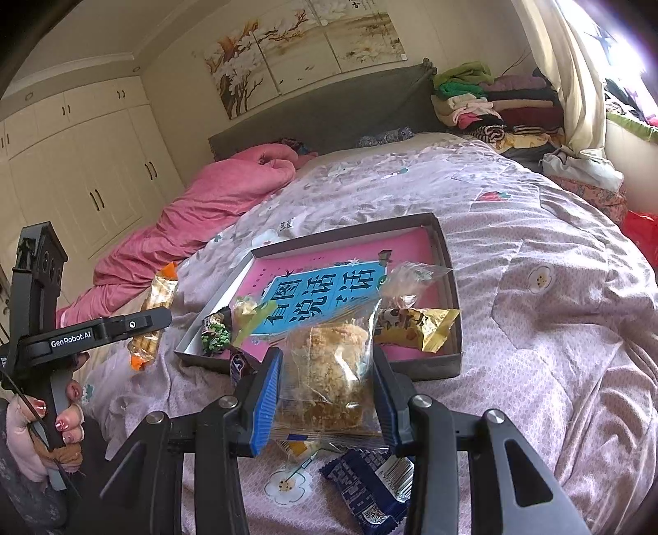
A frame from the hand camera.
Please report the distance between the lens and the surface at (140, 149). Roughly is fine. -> 73in.
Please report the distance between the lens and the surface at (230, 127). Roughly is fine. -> 80in.
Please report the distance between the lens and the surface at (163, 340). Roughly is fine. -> 14in.
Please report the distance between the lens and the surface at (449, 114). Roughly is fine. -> 48in.
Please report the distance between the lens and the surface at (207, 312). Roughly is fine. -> 12in.
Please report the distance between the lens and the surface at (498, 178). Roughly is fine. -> 17in.
